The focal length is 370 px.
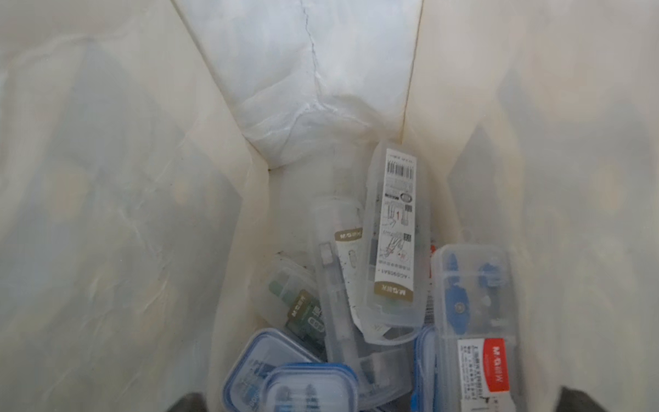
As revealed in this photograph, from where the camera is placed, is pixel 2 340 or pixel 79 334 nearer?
pixel 2 340

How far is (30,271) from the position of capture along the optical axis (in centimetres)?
12.2

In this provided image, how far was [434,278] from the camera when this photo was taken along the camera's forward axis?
8.48 inches

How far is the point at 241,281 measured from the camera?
0.857 ft

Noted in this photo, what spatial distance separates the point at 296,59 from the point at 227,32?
4.5 cm

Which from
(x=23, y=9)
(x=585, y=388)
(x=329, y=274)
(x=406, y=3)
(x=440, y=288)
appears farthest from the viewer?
(x=329, y=274)

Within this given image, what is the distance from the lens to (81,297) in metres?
0.141

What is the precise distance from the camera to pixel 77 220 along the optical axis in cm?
13.7

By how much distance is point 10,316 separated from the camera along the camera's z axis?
4.62 inches

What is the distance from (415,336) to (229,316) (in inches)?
4.75

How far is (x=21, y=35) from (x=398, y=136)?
0.221 meters

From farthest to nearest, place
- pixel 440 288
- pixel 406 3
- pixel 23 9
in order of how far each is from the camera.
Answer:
pixel 440 288 → pixel 406 3 → pixel 23 9

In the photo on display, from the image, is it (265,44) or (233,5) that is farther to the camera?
(265,44)

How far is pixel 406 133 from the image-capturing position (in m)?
0.275

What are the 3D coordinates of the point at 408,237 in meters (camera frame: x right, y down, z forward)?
(0.052, 0.019, 0.232)

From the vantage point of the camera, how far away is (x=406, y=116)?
0.261 meters

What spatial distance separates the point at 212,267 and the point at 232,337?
5.3cm

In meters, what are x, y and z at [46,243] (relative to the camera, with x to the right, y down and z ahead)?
(-0.085, 0.011, 0.127)

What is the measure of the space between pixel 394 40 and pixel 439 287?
13.5cm

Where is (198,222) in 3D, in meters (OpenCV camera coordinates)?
(-0.068, 0.008, 0.210)

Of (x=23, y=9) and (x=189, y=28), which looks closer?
(x=23, y=9)

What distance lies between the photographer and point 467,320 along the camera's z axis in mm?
196

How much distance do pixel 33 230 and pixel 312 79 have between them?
6.97 inches
